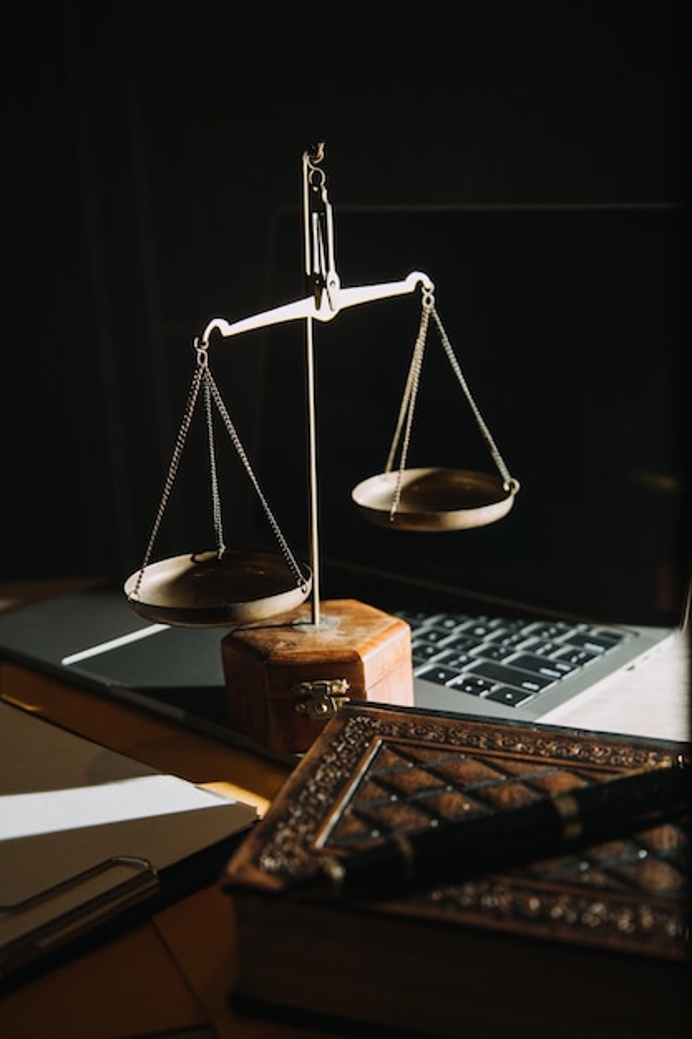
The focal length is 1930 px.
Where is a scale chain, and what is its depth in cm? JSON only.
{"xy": [216, 500], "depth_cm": 93.3}
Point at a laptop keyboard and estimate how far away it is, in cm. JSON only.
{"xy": [503, 653], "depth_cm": 105.7}
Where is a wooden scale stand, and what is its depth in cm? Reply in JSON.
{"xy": [279, 588], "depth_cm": 92.8}
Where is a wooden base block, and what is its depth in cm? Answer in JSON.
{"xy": [312, 669], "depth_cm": 94.1}
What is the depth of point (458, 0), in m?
1.174
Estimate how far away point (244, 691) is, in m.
0.967
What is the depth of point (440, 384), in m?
1.206
